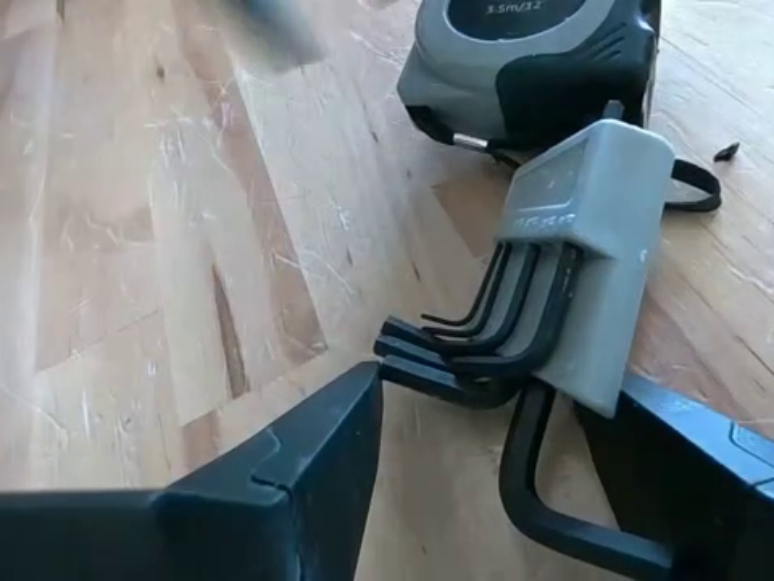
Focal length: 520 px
**Question:** Reading the image from its top edge downward, does the hex keys at (558, 307) come after the tape measure at (532, 58)? Format: JSON
**Answer:** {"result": "yes"}

**Question:** Reading the photo left to right like a line of English text, do you come to the hex keys at (558, 307) after or before the photo's centre? Format: JSON
**Answer:** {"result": "after"}

